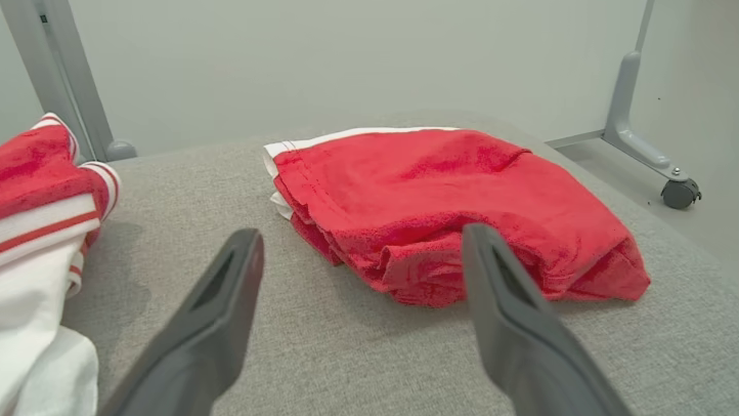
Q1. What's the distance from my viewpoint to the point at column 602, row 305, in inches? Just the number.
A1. 10.2

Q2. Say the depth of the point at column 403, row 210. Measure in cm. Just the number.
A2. 23.0

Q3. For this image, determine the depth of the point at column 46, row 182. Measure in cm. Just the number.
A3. 20.3

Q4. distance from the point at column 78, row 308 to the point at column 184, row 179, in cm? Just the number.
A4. 13.3

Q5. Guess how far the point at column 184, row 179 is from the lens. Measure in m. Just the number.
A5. 0.356

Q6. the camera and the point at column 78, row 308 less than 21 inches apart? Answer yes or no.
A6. yes

